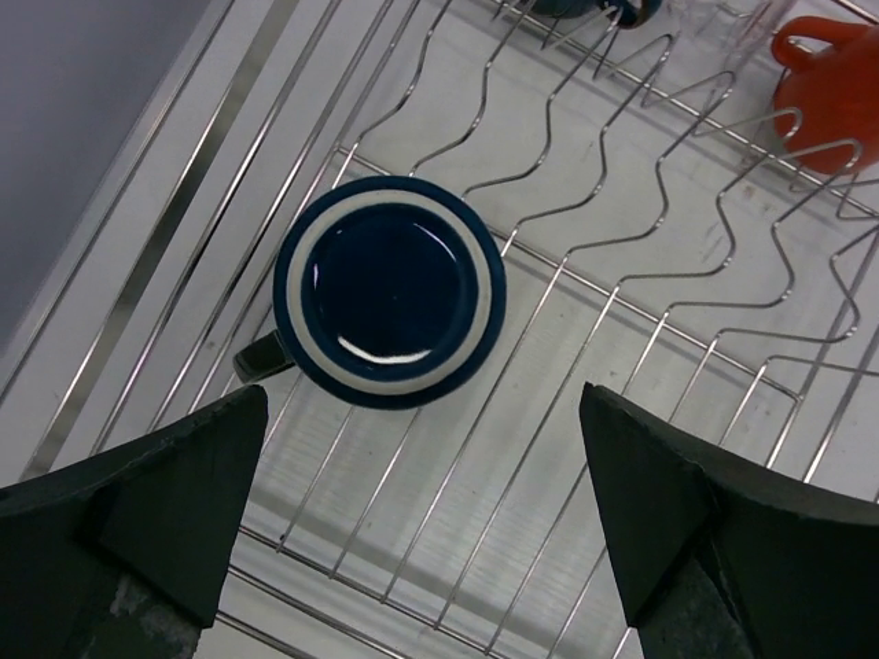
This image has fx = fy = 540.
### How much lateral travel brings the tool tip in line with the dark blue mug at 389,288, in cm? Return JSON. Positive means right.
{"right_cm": -1.2}

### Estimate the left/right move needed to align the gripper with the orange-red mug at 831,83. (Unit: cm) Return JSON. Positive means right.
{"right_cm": 18.8}

